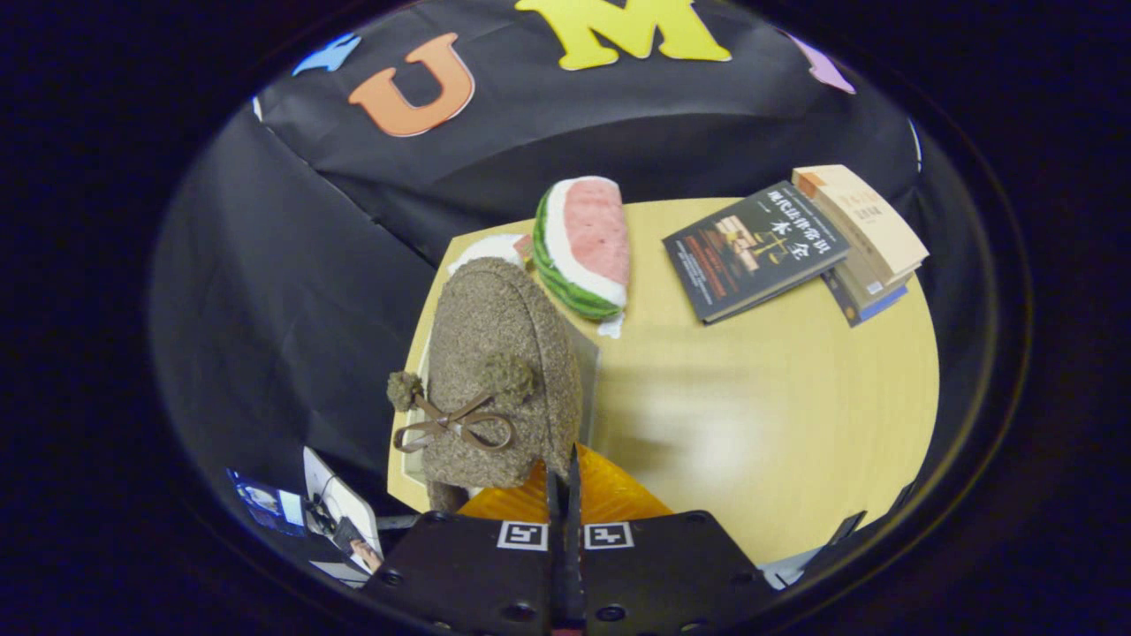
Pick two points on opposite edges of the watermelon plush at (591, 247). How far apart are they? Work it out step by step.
Real size ≈ 14.2 cm
Endpoints: (533, 250), (628, 246)
Apparent size = √((628 - 533)² + (250 - 246)²) = 95 px
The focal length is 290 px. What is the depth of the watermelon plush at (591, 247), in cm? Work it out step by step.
Distance from the camera = focal length × real size / apparent size = 290 × 14.2 / 95 = 43.3 cm
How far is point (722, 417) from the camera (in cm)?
33.0
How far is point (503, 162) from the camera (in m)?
0.56
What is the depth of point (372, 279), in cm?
74.9
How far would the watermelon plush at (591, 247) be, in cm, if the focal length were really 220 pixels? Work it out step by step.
Distance from the camera = focal length × real size / apparent size = 220 × 14.2 / 95 = 32.9 cm
